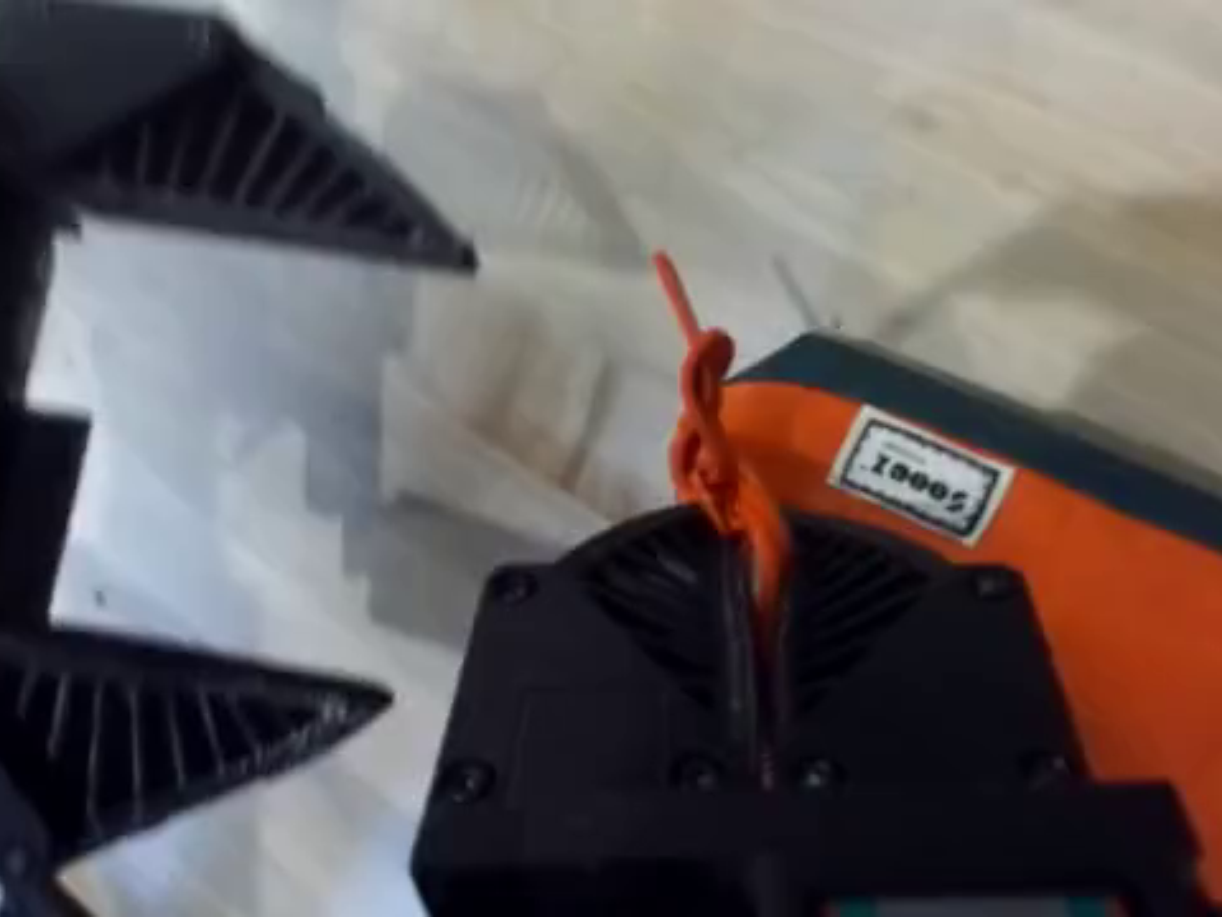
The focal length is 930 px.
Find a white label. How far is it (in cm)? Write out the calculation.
Position in the image: (905, 469)
Opposite edges: (843, 442), (997, 509)
Size in pixels = √((997 - 843)² + (509 - 442)²) = 168 px
Physical size ≈ 3.7 cm
Depth = focal length · physical size / size in pixels = 930 · 3.7 / 168 = 20.5 cm
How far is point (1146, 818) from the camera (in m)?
0.11
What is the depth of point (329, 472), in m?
0.32
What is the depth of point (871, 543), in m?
0.17
